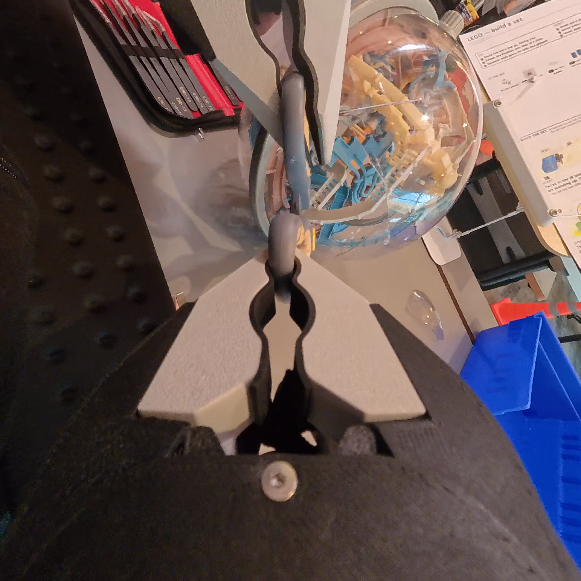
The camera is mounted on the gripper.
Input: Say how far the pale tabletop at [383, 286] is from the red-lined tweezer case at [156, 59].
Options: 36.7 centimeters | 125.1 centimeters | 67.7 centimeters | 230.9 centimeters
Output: 36.7 centimeters
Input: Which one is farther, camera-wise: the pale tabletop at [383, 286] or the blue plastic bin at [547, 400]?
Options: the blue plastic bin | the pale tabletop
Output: the blue plastic bin
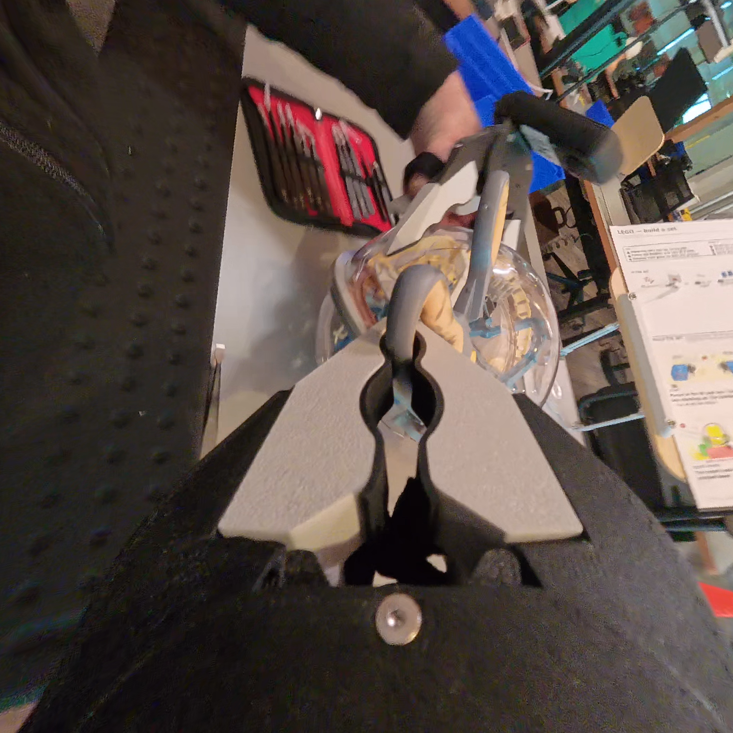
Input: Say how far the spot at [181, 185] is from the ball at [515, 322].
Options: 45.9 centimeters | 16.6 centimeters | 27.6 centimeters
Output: 27.6 centimeters
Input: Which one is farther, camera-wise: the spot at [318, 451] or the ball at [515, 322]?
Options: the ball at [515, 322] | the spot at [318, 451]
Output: the ball at [515, 322]
